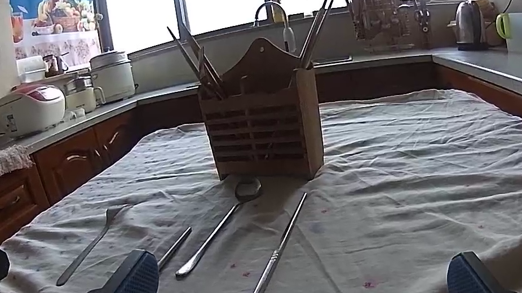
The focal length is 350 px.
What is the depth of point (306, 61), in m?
0.447
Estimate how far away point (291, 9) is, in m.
2.004
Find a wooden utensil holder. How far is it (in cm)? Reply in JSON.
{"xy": [266, 129], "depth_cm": 43.9}
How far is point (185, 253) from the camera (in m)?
0.310
